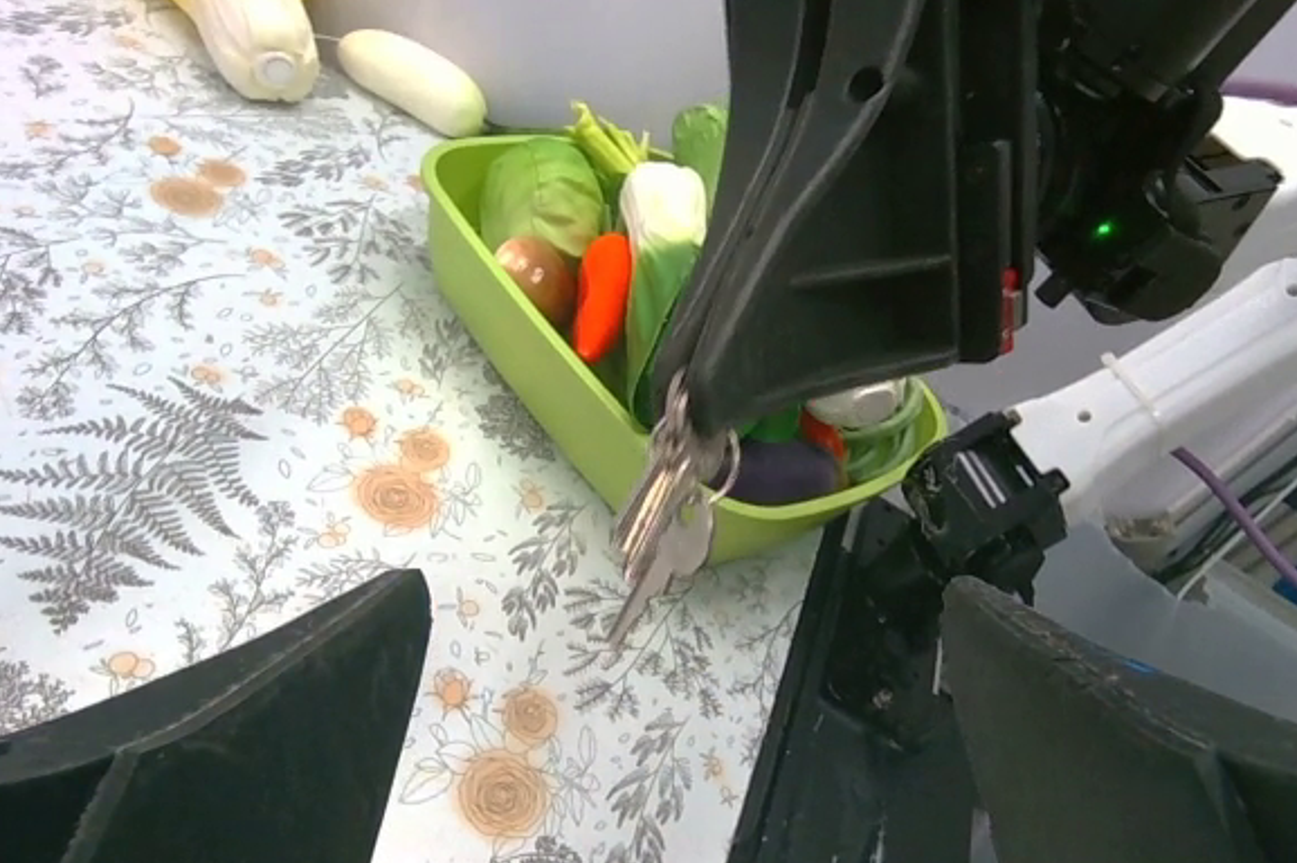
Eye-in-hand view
<question>For a loop over y counting down from height-1 in top-left-origin pixel coordinates, which is reached first, the small silver key at <686, 547> or the cabbage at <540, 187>?</question>
<answer>the small silver key</answer>
<question>Viewing this photo on a small screen that starts at the top and scrolls down, which of the small silver key at <686, 547> or the cabbage comes into view first?</question>
<answer>the cabbage</answer>
<question>In a depth map from this camera where larger values mean farther, would the cabbage have a larger value than the small silver key at <686, 547>?</question>
<answer>yes</answer>
<question>If the camera may only move in a straight line, which of the cabbage or the small silver key at <686, 547> is the longer trip to bump?</question>
<answer>the cabbage</answer>
